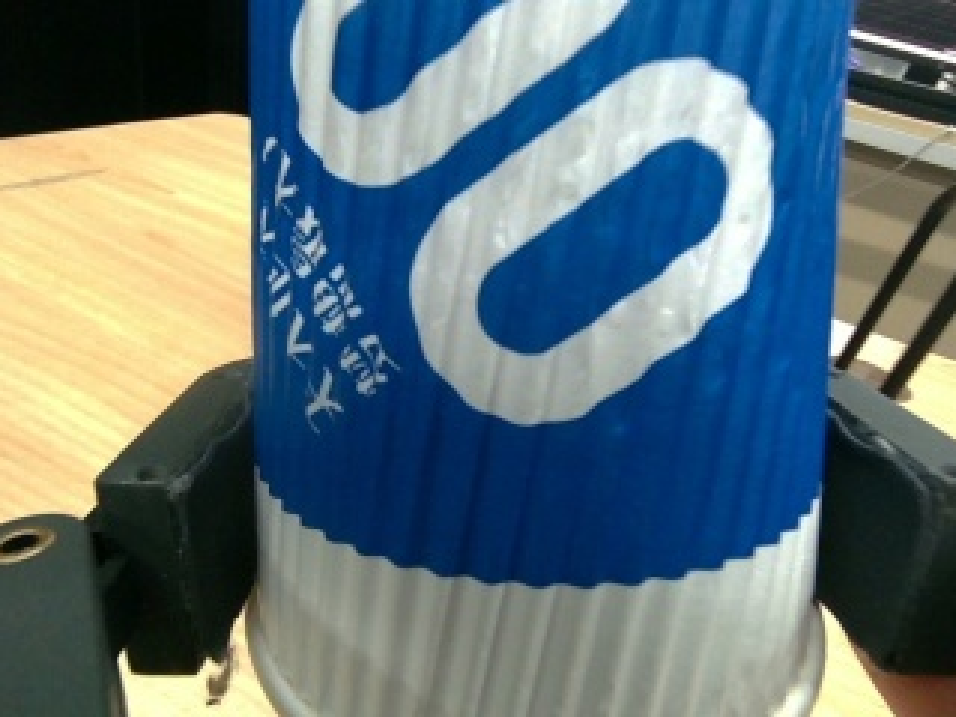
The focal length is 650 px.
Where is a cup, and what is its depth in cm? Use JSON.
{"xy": [548, 168], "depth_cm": 5.2}
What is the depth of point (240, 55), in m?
1.245
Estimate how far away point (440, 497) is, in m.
0.059
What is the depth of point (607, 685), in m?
0.061
